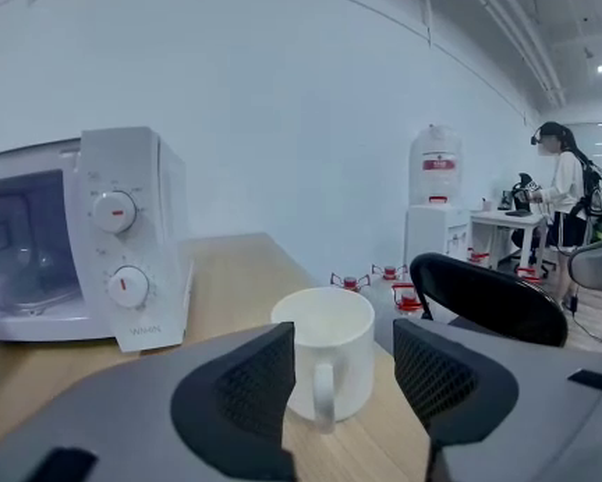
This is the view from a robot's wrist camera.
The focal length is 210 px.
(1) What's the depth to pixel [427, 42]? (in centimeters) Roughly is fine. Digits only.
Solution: 99
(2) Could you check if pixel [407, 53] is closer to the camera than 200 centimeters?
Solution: Yes.
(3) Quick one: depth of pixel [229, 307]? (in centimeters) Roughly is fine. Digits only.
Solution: 35
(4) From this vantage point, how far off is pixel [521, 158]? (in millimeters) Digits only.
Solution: 1792
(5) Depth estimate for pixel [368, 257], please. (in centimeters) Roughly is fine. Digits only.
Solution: 116
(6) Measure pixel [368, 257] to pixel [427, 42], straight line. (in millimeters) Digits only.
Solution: 1681
